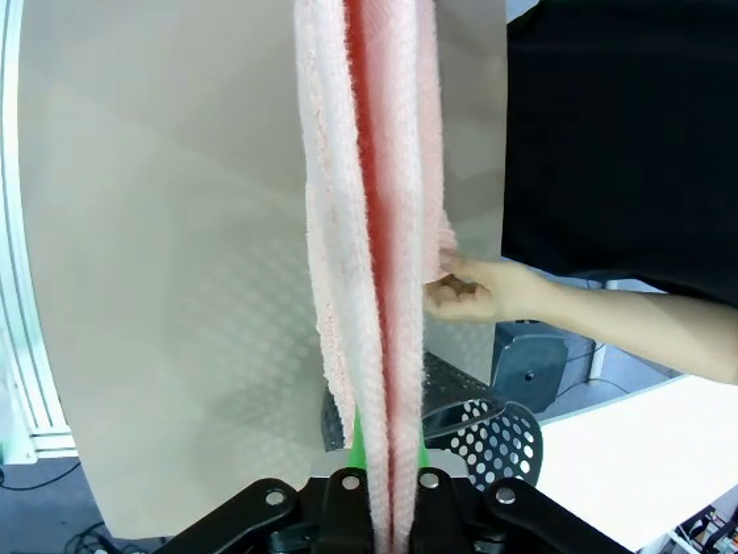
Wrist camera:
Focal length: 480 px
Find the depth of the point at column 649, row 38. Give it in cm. 39.3 cm.
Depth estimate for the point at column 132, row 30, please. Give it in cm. Estimated at 43.0 cm.
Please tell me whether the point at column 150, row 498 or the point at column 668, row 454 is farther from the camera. My answer is the point at column 668, row 454.
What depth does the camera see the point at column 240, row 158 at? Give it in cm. Looks like 50.7 cm.
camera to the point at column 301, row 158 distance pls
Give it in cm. It's roughly 52.8 cm from the lens.
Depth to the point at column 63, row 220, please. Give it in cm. 45.6 cm or so.
